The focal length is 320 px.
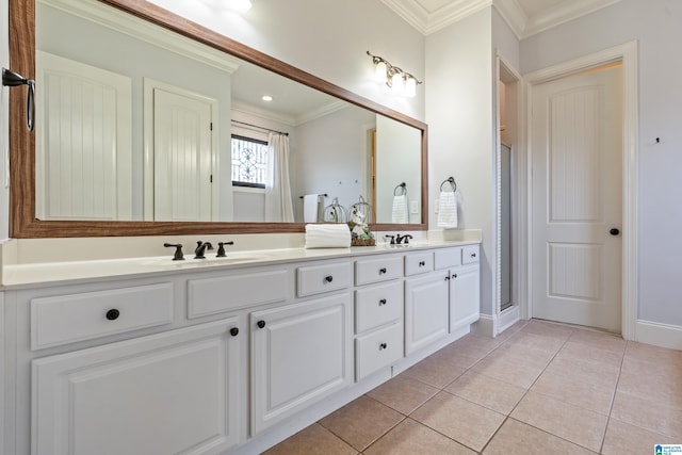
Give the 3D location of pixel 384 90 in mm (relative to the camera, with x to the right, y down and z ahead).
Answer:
(352, -1122, 2613)

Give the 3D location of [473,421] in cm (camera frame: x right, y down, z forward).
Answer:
(64, 93, 153)

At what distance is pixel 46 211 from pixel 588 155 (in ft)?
12.4

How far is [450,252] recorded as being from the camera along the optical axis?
2.33 m

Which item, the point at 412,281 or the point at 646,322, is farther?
the point at 646,322

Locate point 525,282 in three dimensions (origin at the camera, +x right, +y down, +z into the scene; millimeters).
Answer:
(1801, 540, 3117)

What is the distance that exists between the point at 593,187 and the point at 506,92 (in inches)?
48.4

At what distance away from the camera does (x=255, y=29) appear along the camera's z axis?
5.82 ft

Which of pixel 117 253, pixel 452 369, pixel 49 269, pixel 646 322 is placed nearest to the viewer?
pixel 49 269

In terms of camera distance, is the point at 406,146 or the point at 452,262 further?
the point at 406,146

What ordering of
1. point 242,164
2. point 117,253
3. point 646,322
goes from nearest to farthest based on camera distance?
point 117,253 < point 242,164 < point 646,322

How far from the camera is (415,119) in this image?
9.57 ft

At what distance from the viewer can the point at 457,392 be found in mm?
1790

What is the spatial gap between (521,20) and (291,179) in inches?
110

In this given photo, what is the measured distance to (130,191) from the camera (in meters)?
1.36

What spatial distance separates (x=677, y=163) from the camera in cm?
237

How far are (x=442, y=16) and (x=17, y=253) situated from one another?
10.9 feet

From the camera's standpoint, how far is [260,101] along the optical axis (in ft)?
6.02

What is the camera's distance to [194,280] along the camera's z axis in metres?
1.07

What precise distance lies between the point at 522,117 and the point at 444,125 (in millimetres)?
852

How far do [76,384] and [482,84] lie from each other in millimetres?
3094

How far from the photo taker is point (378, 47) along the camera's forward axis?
8.36ft

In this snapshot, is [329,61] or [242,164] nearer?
[242,164]
